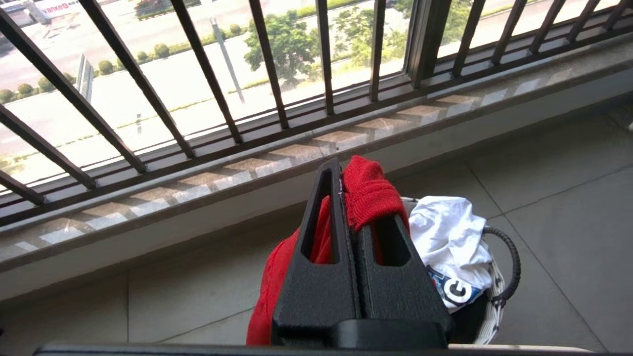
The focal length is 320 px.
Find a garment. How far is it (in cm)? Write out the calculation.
Pixel: (451, 247)
Edges: (431, 196), (480, 293)
Apparent size = √((480 − 431)² + (293 − 196)²) = 109 px
Physical size ≈ 21.8 cm
Depth = focal length × physical size ÷ apparent size = 320 × 21.8 ÷ 109 = 64.0 cm
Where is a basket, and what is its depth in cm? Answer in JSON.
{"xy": [477, 333], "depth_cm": 60.0}
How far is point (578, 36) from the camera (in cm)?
101.4
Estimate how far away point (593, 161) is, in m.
1.129
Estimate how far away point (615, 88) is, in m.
1.170
